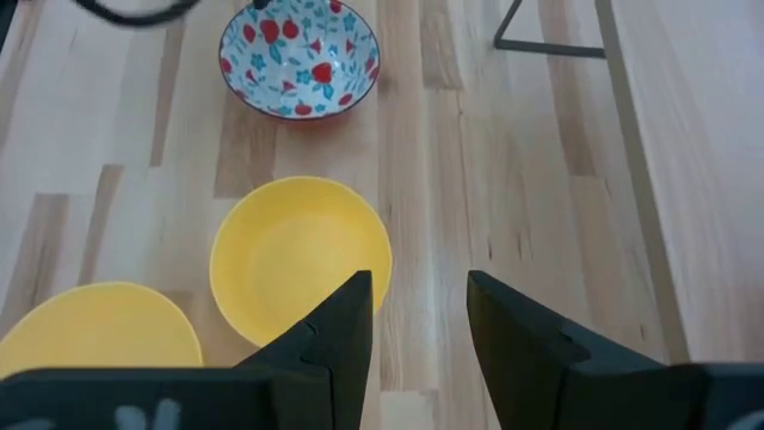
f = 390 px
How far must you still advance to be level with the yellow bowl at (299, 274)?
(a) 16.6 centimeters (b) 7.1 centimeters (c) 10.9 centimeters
(a) 16.6 centimeters
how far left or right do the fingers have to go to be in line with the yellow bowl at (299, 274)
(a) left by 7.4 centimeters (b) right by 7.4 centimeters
(a) left by 7.4 centimeters
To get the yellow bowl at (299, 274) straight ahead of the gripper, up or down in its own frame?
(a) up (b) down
(b) down
